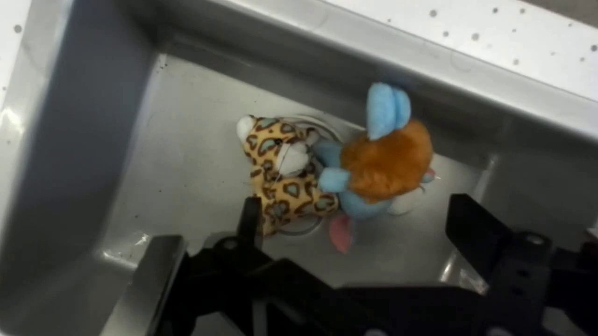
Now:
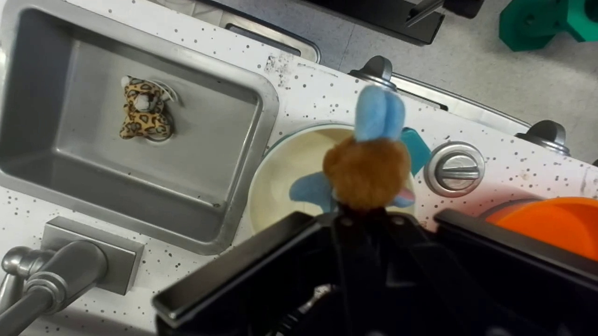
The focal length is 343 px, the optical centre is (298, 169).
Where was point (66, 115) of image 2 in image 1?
[126, 190]
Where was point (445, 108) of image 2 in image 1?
out of view
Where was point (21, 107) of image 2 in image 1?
[52, 182]
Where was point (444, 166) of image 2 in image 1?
out of view
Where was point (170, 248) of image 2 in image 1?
out of view
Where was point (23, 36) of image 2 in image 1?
[74, 34]
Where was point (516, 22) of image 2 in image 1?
out of view
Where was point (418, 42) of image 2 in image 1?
hidden
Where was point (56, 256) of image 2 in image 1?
out of view
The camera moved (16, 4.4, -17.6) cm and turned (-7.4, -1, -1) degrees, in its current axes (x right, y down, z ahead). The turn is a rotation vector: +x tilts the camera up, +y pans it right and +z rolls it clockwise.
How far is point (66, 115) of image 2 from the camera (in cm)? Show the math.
Match in image 1: (126, 190)
Lens distortion: small
Without the rotation = (126, 190) rotated by (7.4, 1, 1) degrees = (133, 143)
Parallax in x = 133 - 66 = 67 px
Pixels from centre = 133 - 298 = -165 px
Depth = (focal length * move right - pixels from centre * move ahead) / parallax = (343 * 16 - (-165) * (-17.6)) / 67 = (5488 - 2904) / 67 = 2584 / 67 = 38.6 cm
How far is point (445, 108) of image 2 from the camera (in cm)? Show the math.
Match in image 1: out of view, so can't triangulate
Depth ≈ 44.2 cm
